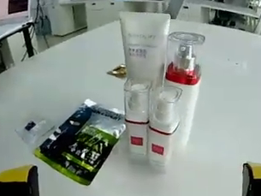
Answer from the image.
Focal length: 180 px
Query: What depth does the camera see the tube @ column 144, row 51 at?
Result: I'd estimate 20.4 centimetres.
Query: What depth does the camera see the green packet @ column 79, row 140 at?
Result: I'd estimate 28.0 centimetres.
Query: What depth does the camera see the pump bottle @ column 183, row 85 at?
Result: I'd estimate 18.8 centimetres.
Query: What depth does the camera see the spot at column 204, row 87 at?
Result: I'd estimate 39.6 centimetres.
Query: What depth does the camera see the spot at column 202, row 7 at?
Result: I'd estimate 204.6 centimetres.
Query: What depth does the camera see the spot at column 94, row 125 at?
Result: I'd estimate 30.8 centimetres.
